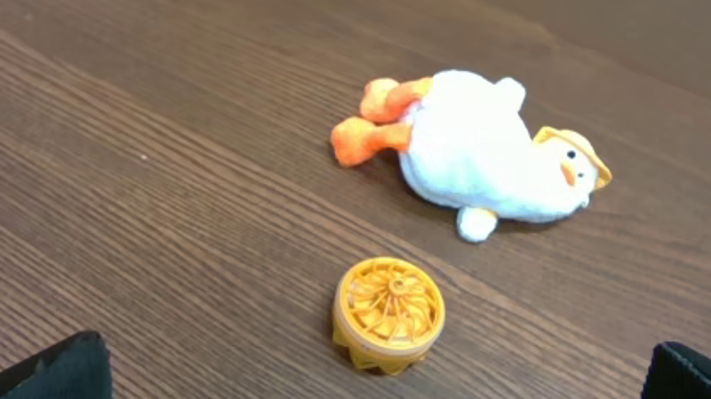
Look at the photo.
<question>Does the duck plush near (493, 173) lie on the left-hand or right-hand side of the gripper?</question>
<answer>Right</answer>
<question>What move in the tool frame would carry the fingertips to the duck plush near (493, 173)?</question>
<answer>0.063m right; 0.068m down; 0.206m forward</answer>
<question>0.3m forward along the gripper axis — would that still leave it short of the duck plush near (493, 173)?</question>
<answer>No</answer>
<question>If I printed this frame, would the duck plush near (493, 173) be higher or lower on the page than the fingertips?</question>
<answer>Higher</answer>
